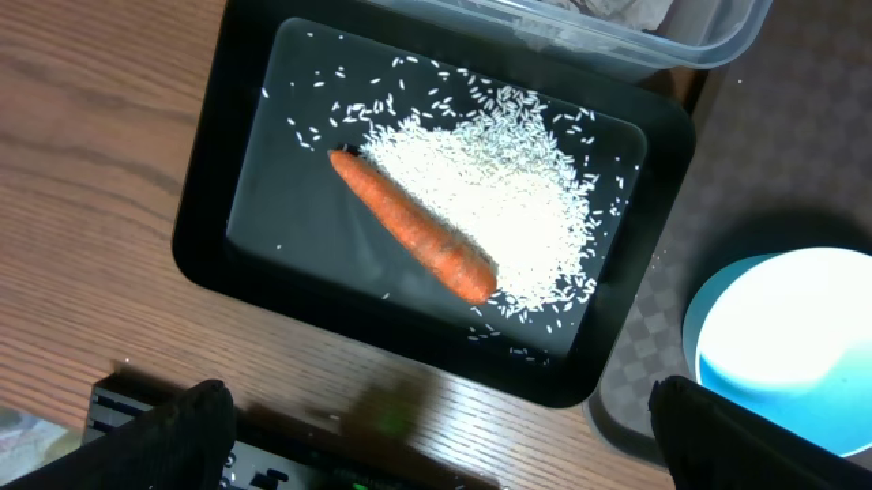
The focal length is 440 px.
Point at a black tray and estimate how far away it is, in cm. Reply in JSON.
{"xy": [232, 259], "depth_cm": 30.4}
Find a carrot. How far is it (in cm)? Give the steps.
Position in the image: (443, 252)
Opposite edges: (333, 151), (489, 295)
Apparent size = √((489 − 333)² + (295 − 151)²) = 212 px
Actual size ≈ 13.3 cm
Depth = focal length × actual size / apparent size = 440 × 13.3 / 212 = 27.6 cm
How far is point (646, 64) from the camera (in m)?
0.208
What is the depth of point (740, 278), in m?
0.235
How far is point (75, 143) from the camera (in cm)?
30.6
